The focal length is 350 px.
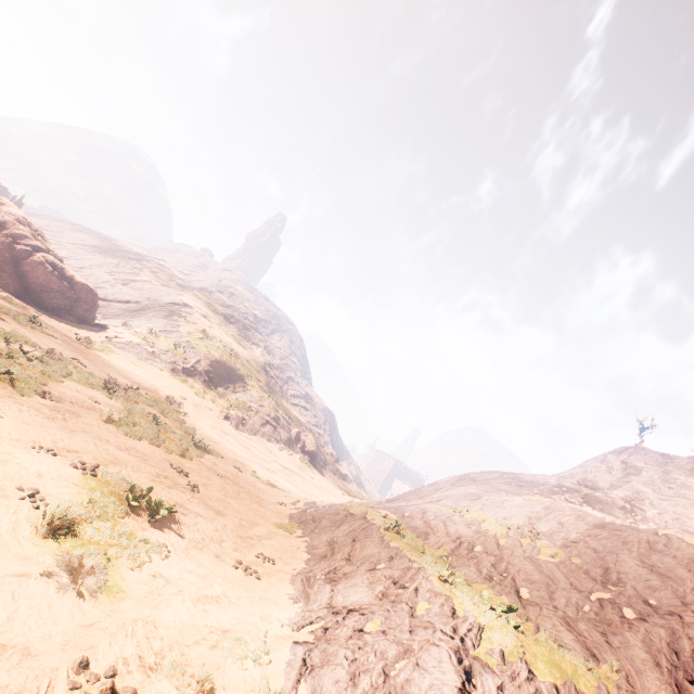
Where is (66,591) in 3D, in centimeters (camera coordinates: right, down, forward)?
(-384, 335, 475)

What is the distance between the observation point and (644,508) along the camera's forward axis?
1043 inches

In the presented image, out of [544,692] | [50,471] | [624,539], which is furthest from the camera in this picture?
[624,539]

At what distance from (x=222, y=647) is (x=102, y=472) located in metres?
5.06

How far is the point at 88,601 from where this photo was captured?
5.00 m

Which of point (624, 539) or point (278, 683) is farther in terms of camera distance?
point (624, 539)

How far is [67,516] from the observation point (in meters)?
5.97

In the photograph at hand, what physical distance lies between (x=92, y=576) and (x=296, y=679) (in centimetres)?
361

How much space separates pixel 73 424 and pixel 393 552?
34.1ft

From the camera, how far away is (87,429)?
1063 cm

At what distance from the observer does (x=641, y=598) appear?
9.95 meters

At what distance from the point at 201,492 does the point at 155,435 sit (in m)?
3.76

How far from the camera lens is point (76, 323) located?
25906 mm

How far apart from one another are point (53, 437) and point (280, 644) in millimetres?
7414

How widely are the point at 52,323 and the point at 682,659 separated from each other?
105 feet

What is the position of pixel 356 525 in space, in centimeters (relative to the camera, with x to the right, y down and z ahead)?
(36, 691, 1345)

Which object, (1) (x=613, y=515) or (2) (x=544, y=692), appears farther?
(1) (x=613, y=515)

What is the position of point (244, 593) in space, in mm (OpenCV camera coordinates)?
(-2274, 5474, 7699)

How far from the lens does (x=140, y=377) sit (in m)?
23.6

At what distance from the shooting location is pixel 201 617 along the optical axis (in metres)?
6.16

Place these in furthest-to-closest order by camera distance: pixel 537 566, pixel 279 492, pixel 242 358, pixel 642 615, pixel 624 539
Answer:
pixel 242 358
pixel 279 492
pixel 624 539
pixel 537 566
pixel 642 615

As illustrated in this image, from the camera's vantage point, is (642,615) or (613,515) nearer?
(642,615)

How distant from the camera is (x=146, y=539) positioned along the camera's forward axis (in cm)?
713
